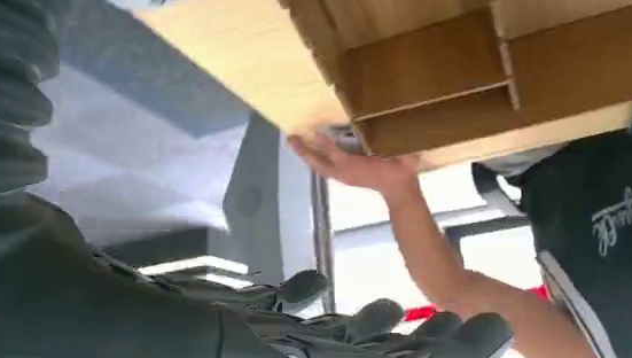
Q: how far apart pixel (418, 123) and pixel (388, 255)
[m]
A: 3.68 meters.
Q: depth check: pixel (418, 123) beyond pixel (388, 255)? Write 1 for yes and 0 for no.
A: 0
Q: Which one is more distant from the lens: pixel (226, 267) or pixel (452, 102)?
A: Pixel (226, 267).
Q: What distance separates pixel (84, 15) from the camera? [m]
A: 1.53 meters.
